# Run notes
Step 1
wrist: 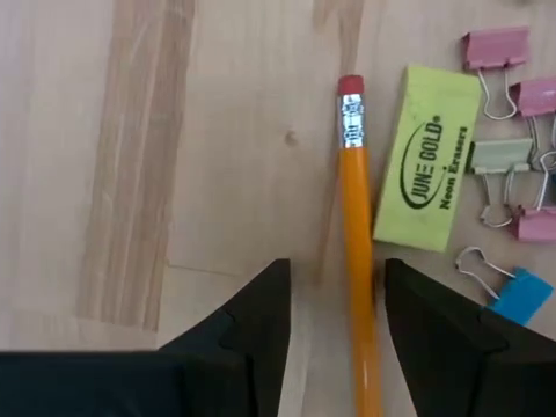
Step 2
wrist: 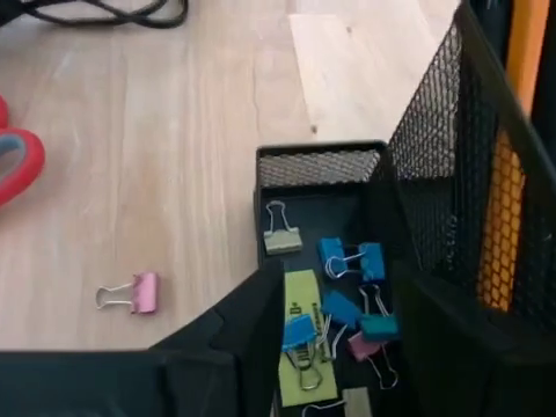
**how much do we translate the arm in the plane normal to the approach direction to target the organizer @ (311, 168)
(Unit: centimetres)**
left 0.6 cm, up 1.4 cm

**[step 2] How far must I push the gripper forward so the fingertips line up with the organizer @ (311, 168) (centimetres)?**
7.0 cm

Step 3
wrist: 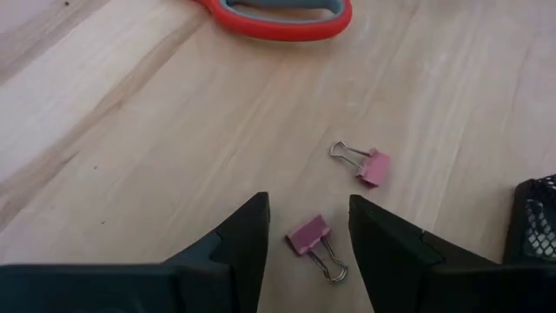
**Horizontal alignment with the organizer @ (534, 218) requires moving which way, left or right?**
right

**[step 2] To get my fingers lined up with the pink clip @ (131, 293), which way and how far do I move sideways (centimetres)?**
left 7.7 cm

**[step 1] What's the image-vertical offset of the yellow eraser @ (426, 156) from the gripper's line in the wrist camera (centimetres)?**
up 3.6 cm

